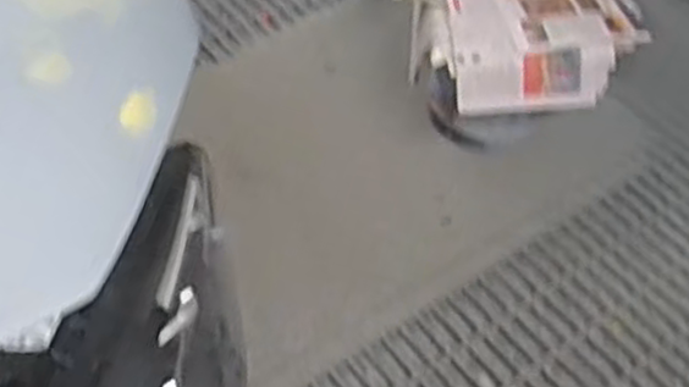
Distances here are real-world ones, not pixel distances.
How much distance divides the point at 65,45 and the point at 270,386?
0.921 m

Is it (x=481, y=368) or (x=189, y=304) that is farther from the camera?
(x=481, y=368)

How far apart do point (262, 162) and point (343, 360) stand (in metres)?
0.471

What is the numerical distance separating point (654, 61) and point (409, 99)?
0.492 m

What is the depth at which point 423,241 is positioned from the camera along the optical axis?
168.9cm

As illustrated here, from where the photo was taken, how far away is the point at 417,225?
5.609ft

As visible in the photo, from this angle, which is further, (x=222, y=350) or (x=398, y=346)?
(x=398, y=346)

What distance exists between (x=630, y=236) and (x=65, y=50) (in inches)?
49.91

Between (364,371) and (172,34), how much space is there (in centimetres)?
87.6

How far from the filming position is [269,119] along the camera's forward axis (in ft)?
6.198

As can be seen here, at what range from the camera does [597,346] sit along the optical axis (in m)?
1.573

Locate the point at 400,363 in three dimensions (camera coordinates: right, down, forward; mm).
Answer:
(95, 289, 1546)

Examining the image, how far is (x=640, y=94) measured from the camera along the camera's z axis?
68.78 inches

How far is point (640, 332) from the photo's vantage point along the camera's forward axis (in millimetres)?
1581

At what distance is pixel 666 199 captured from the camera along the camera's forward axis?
1.741 metres

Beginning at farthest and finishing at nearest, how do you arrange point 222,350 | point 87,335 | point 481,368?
point 481,368 → point 222,350 → point 87,335

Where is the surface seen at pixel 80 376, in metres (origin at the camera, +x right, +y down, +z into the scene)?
(-0.211, 0.146, 0.723)

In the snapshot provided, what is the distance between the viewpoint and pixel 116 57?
73.9cm

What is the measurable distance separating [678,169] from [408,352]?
2.132 ft

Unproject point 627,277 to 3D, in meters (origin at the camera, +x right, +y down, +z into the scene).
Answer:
(0.514, 0.153, 1.648)

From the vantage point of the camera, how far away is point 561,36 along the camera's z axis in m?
1.608

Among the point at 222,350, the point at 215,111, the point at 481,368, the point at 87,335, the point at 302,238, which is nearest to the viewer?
the point at 87,335

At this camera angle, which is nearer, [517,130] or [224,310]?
[224,310]
